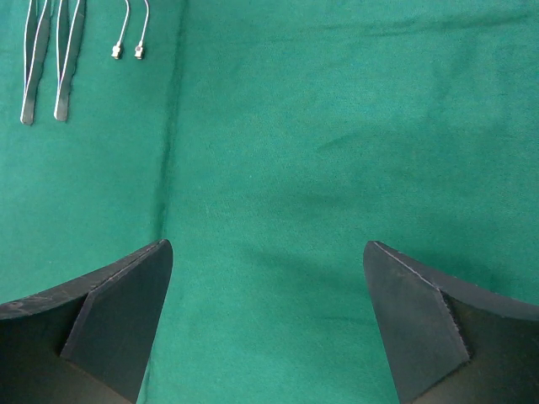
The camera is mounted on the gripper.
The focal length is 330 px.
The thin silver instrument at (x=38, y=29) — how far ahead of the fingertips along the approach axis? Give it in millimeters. 219
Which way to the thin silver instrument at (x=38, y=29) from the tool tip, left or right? left
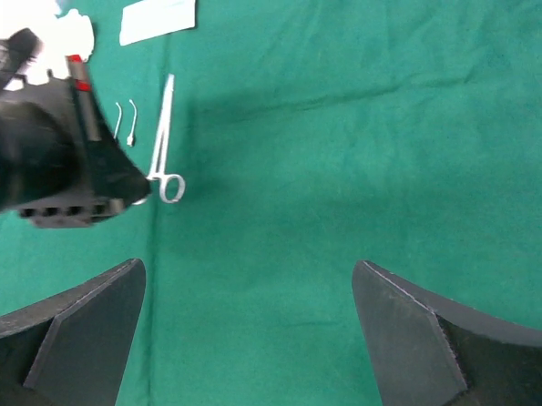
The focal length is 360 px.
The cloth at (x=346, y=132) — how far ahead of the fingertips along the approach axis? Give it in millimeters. 164
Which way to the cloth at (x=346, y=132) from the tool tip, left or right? right
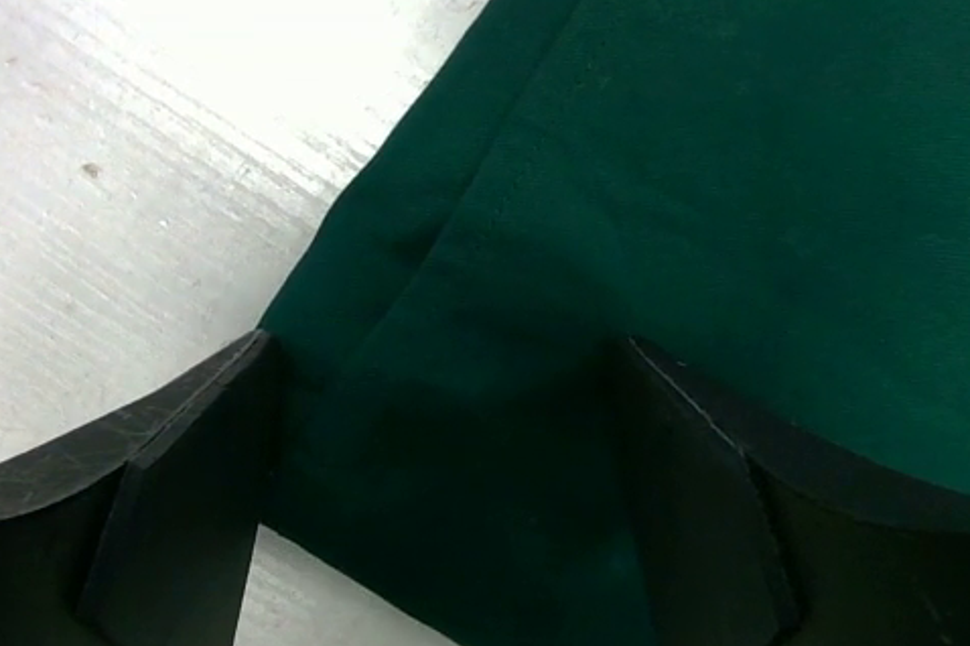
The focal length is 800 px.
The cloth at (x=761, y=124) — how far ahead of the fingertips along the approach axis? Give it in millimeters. 34
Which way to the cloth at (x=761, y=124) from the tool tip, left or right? right
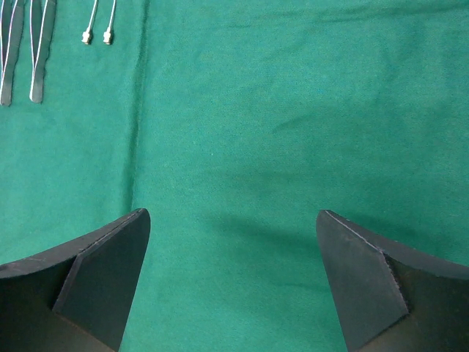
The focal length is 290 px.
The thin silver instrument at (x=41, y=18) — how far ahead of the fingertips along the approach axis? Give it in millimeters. 197
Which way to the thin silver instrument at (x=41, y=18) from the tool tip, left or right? left
